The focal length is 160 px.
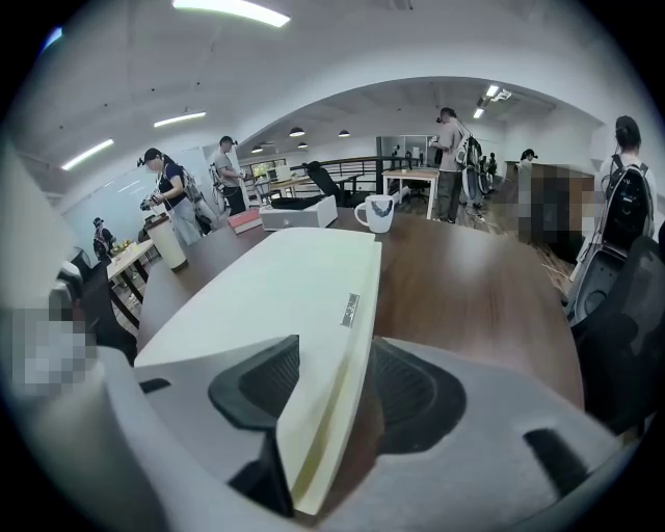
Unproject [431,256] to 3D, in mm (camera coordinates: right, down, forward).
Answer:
(219, -12, 317)

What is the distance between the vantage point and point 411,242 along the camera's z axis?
374mm

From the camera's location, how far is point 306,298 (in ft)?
0.540

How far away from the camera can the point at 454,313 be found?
0.195 meters

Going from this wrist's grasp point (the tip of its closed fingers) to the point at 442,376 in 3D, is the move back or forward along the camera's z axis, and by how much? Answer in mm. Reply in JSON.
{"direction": "back", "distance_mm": 57}

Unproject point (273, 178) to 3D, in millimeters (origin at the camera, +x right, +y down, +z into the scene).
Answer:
(-1066, -1481, 2491)

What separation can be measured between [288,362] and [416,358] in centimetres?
7.7

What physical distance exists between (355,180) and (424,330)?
2.423 m

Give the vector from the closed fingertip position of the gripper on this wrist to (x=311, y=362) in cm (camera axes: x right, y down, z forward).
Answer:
(-1.3, 3.5, 1.6)

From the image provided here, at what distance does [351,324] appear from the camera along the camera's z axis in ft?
0.469

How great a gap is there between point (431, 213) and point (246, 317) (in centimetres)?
257.3

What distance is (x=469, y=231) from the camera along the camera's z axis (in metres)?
0.398

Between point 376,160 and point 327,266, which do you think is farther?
point 376,160

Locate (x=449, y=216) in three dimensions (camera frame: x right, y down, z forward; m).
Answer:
(1.728, -0.672, 1.988)

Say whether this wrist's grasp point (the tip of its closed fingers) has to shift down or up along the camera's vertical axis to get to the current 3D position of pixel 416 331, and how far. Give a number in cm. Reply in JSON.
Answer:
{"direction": "down", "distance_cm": 4.1}

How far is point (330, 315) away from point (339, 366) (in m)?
0.048

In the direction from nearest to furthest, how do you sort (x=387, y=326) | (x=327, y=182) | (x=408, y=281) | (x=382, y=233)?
(x=387, y=326), (x=408, y=281), (x=382, y=233), (x=327, y=182)

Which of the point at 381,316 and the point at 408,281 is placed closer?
the point at 381,316

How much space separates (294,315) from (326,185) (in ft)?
7.478

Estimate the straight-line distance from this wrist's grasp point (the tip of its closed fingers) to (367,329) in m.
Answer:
0.052

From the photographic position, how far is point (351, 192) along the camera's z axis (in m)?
2.233

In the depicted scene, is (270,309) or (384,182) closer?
(270,309)

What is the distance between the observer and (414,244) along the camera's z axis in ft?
1.199

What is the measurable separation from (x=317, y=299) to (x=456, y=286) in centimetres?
24.8

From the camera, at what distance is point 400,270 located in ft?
0.956

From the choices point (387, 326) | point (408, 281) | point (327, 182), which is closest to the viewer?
point (387, 326)

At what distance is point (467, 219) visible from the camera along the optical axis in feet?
7.322
